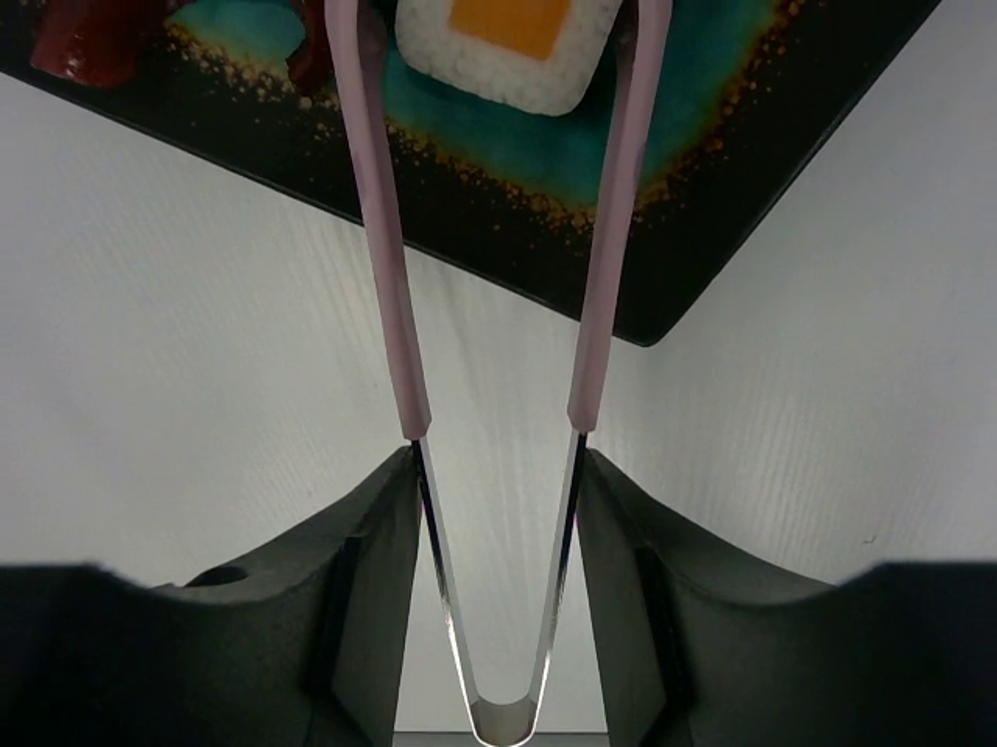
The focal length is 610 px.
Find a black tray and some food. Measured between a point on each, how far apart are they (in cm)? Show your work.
Black tray: pixel (764, 77), depth ≈ 13.1 cm
Food: pixel (527, 55), depth ≈ 11.9 cm
Gap in the image plane ≈ 5.2 cm
Depth gap = 13.1 - 11.9 = 1.2 cm
Straight-line distance = √(gap in the image plane² + depth gap²) = √(5.2² + 1.2²) = 5.3 cm
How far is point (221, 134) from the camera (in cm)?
14.1
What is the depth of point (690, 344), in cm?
19.5
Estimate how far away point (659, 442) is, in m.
0.223
